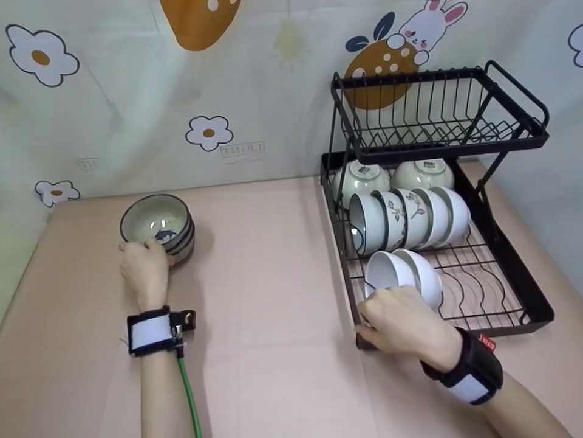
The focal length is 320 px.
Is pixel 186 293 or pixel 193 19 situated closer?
pixel 193 19

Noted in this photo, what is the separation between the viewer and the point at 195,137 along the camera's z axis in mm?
604

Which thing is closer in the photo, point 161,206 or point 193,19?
point 193,19

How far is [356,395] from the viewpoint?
464mm

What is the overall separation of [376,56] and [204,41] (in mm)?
279

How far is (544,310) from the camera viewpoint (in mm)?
483

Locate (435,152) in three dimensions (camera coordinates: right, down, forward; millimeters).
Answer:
(195, -90, 430)

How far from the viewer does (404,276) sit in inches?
18.17

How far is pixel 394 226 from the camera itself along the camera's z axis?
53.0cm

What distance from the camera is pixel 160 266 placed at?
459 millimetres

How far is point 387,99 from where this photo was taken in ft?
2.126

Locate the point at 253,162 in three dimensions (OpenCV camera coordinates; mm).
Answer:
(-82, -123, 690)

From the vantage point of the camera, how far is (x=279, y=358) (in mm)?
498

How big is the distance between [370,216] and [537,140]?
246 mm

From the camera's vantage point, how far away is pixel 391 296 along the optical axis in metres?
0.389

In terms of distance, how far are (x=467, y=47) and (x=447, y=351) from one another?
0.495m

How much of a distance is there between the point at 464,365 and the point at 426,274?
0.153 meters

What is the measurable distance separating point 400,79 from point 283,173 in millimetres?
311

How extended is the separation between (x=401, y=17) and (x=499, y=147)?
24.0 cm

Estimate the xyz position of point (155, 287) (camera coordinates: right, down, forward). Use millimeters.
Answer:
(-189, 94, 440)
